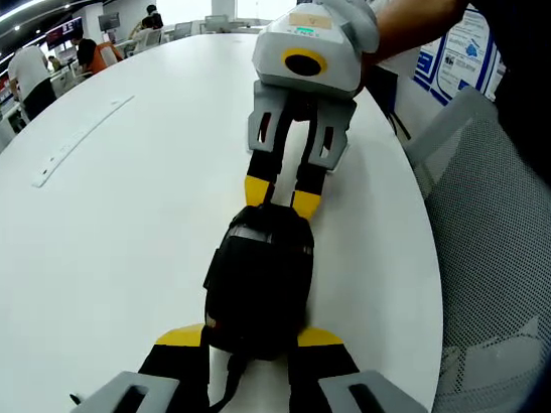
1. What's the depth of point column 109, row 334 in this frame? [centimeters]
11.5 centimeters or so.
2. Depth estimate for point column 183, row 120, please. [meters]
Approximately 0.308 meters.
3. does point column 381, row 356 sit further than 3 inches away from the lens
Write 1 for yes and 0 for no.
1
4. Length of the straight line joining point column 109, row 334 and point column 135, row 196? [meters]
Around 0.151 meters.
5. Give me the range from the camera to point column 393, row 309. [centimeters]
Depth: 15.7 centimeters.
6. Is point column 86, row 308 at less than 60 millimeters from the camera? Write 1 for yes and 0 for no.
0
